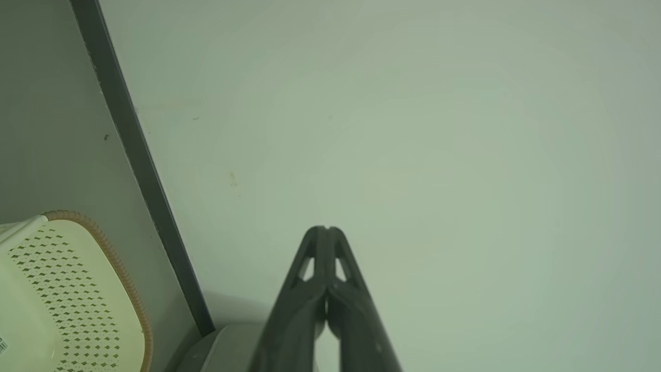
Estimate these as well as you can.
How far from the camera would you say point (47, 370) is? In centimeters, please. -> Maybe 45.9 cm.
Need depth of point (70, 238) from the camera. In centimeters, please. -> About 41.6 cm.
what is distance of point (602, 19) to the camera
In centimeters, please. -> 55.0 cm.
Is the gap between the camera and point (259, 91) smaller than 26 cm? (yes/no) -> no
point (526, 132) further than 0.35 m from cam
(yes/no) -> yes
